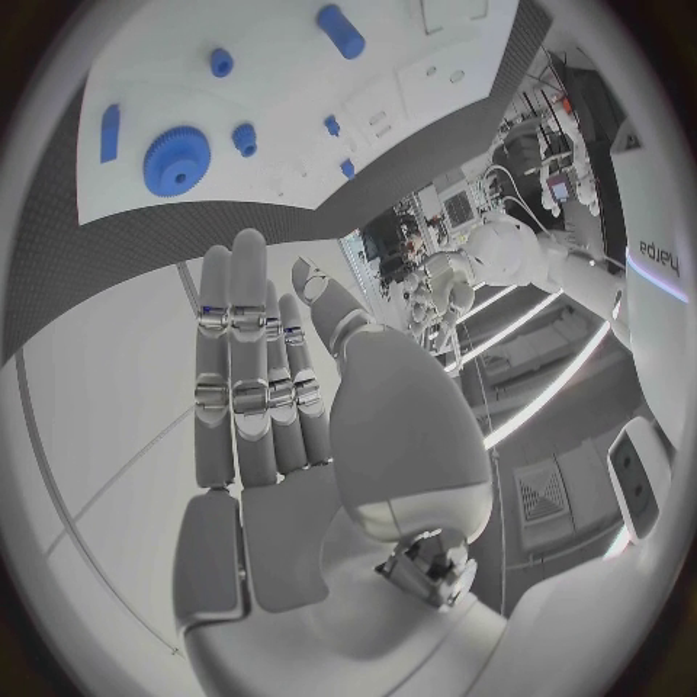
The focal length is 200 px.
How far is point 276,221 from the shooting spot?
0.318 meters

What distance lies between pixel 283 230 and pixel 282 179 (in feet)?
0.568

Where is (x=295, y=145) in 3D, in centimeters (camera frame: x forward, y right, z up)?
(16.3, -5.1, 17.5)

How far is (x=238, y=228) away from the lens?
0.869 feet

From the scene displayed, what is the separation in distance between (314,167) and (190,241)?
18.7 centimetres

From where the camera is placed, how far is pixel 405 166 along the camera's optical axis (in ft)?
1.070

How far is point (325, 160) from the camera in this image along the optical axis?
215 millimetres

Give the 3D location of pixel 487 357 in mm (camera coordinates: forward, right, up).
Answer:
(3567, 3102, -137)

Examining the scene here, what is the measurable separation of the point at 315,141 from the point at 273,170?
0.181ft

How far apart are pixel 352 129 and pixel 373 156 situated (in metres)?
0.092

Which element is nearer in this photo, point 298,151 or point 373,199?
point 298,151

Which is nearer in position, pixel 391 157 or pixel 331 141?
pixel 331 141

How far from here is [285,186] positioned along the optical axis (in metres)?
0.227

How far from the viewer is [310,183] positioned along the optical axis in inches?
9.92

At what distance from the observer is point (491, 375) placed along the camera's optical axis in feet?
11.118

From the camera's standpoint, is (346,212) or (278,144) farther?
(346,212)

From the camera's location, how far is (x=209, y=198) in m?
0.160
